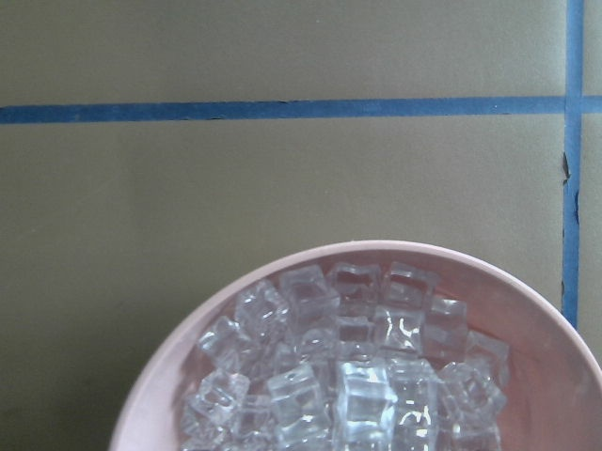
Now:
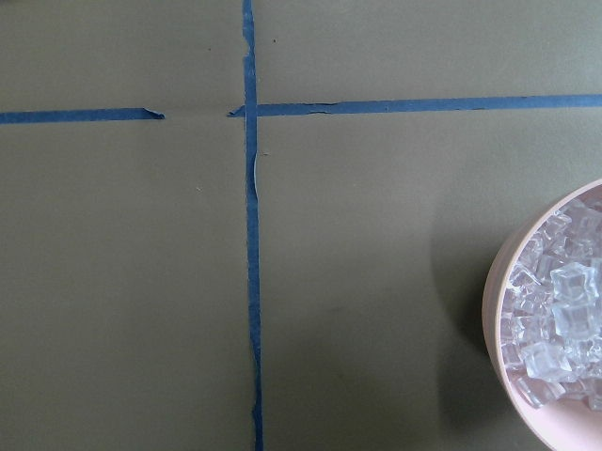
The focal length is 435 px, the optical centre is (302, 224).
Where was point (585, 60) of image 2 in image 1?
[367, 49]
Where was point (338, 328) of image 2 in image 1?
[15, 437]
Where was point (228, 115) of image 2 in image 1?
out of view
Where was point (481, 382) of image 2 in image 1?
out of view
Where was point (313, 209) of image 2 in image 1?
out of view
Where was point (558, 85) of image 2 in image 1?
[327, 85]
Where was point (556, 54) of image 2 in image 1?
[324, 39]
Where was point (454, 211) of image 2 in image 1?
[179, 270]
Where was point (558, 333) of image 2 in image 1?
out of view
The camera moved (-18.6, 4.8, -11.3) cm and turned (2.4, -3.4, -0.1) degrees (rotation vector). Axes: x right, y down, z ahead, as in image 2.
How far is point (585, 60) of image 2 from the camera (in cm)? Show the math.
Match in image 1: (367, 49)
Lens distortion: small
With the camera's turn undone = (367, 49) rotated by (-2.4, 3.4, 0.1) degrees = (393, 68)
Disparity in x = 393 − 585 = -192 px
Pixels from centre = 393 − 302 = 91 px
Depth = (focal length × move right − pixels from centre × move ahead) / disparity = (435 × (-18.6) − 91 × (-11.3)) / (-192) = (-8091 − (-1028.3)) / (-192) = -7062.7 / (-192) = 36.8 cm
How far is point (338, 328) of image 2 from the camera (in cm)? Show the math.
Match in image 1: (15, 437)
Lens distortion: small
With the camera's turn undone = (15, 437) rotated by (-2.4, 3.4, 0.1) degrees = (45, 451)
Disparity in x = 45 − 338 = -293 px
Pixels from centre = 45 − 302 = -257 px
Depth = (focal length × move right − pixels from centre × move ahead) / disparity = (435 × (-18.6) − (-257) × (-11.3)) / (-293) = (-8091 − 2904.1) / (-293) = -10995.1 / (-293) = 37.5 cm
